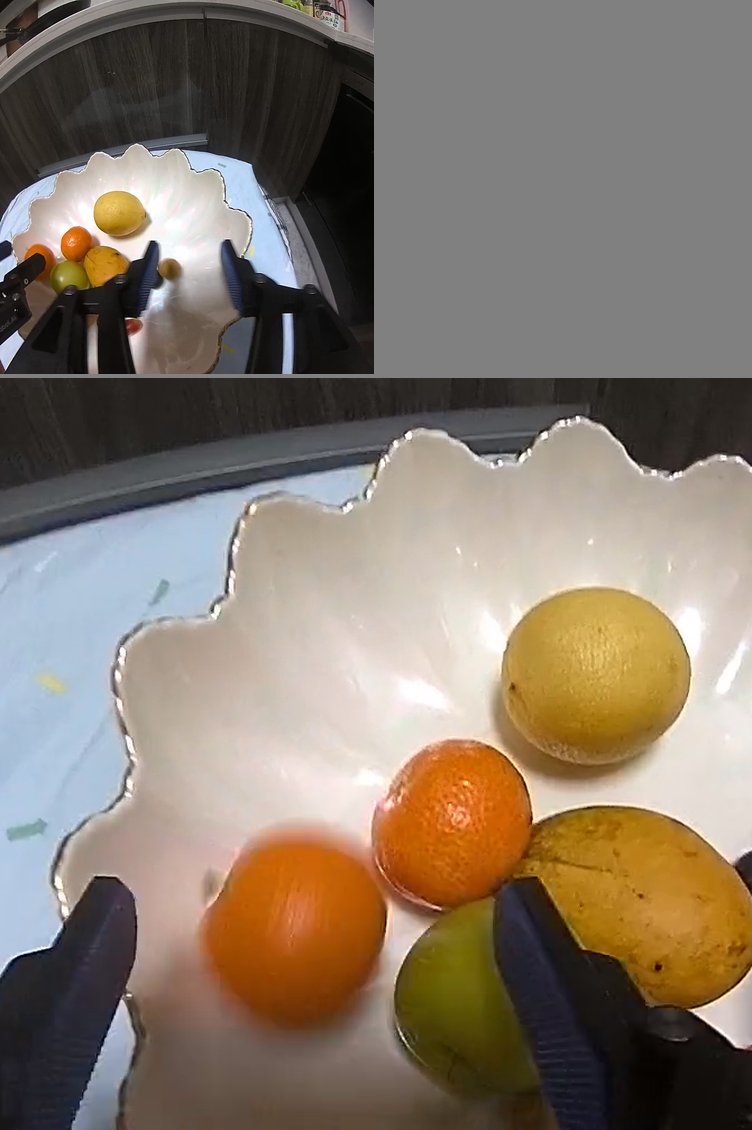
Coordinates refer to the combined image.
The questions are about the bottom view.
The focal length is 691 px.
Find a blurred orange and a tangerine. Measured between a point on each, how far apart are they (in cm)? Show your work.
Blurred orange: pixel (293, 929), depth ≈ 14.9 cm
Tangerine: pixel (452, 822), depth ≈ 16.8 cm
Difference in the image plane ≈ 4.5 cm
Depth difference = 16.8 - 14.9 = 1.9 cm
Distance = sqrt(difference in the image plane^2 + depth difference^2) = sqrt(4.5^2 + 1.9^2) = 4.9 cm
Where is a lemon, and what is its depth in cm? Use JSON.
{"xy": [595, 677], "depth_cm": 18.1}
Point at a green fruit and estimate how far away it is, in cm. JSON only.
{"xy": [452, 1001], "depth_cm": 14.0}
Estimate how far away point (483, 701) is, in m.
0.23
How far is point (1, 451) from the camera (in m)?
0.41
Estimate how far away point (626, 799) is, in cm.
20.9
